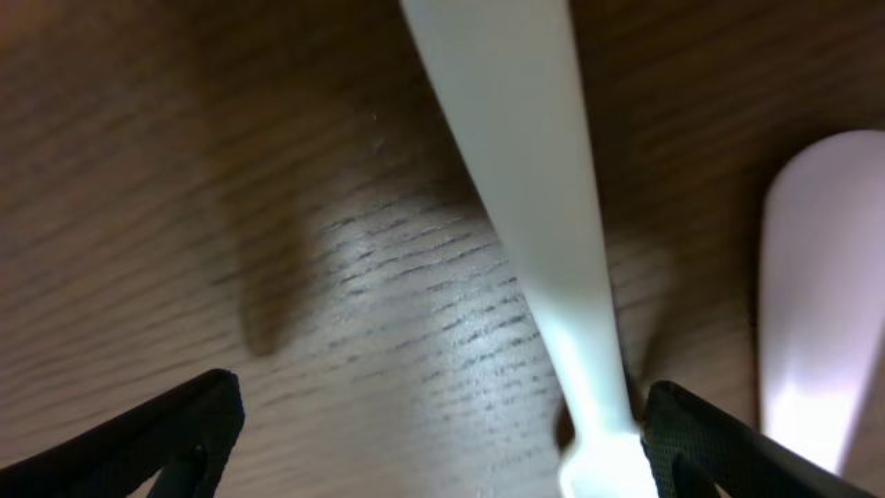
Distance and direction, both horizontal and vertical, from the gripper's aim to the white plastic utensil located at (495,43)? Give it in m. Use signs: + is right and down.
0.009, -0.071
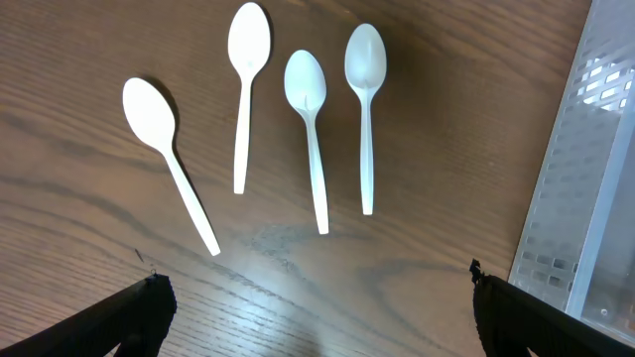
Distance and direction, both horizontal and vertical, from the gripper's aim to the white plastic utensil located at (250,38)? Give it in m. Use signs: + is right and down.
-0.062, -0.059
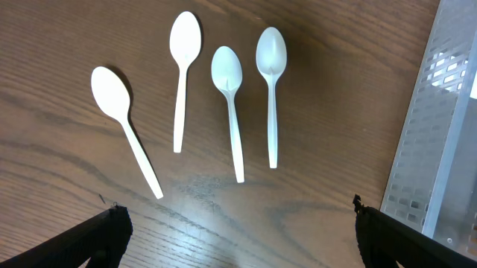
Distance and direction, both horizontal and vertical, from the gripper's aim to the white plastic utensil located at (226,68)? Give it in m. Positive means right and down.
-0.017, -0.015
